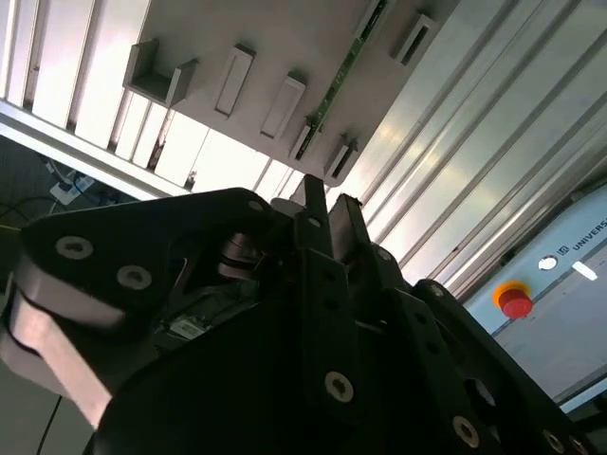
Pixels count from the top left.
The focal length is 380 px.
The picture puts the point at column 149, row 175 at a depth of 15 inches.
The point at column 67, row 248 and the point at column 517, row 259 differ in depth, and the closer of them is the point at column 67, row 248.
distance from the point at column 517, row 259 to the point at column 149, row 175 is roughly 15 inches
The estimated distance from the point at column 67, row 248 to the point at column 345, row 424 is 2 inches.
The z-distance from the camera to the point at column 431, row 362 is 3 inches.
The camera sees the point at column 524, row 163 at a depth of 14 inches.
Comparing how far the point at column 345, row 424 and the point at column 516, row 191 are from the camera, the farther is the point at column 516, row 191.
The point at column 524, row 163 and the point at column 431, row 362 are 13 inches apart.
